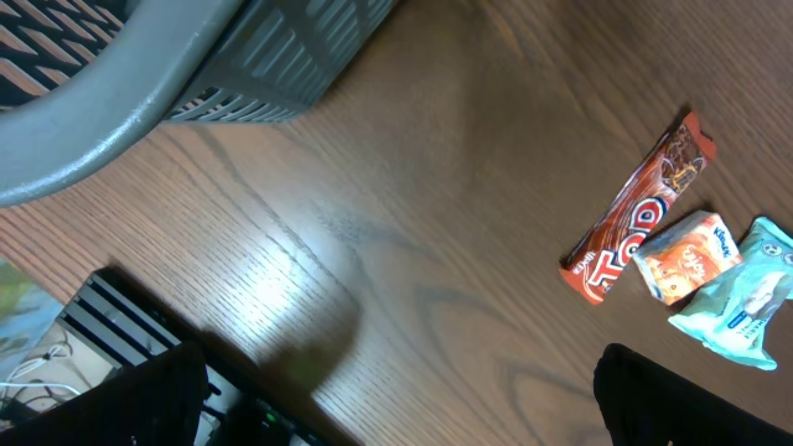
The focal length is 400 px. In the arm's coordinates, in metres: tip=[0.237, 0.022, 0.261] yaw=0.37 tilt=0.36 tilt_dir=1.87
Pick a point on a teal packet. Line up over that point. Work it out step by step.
Teal packet: at (727, 314)
Going straight down, the gripper lands at: (390, 231)
Gap right in the picture ≈ 0.284 m
Gap up in the picture ≈ -0.063 m
Picture right, in the arm's axes = (cos(yaw), sin(yaw)) = (cos(0.37), sin(0.37)) = (0.932, 0.362)
Picture up, in the arm's axes = (-sin(yaw), cos(yaw)) = (-0.362, 0.932)
Move = gap right · picture right + gap up · picture up = 0.284 · (0.932, 0.362) + (-0.063) · (-0.362, 0.932) = (0.287, 0.044) m
Target = tip + move = (0.237, 0.022) + (0.287, 0.044) = (0.524, 0.066) m
Distance to move = √(0.287² + 0.044²) = 0.290 m
Lined up to begin with (within 0.02 m)? 0.290 ≥ 0.02, so no
